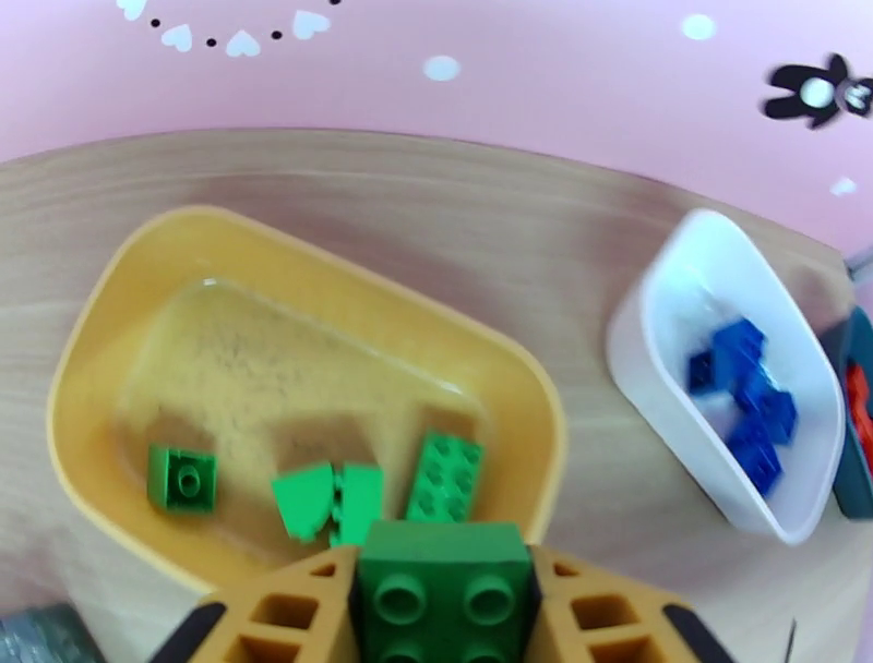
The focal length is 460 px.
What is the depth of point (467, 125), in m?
0.310
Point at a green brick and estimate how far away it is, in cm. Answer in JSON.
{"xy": [450, 463], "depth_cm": 23.2}
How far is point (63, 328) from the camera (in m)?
0.219
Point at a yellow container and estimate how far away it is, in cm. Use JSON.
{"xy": [228, 339], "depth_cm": 24.2}
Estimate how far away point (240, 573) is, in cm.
18.6
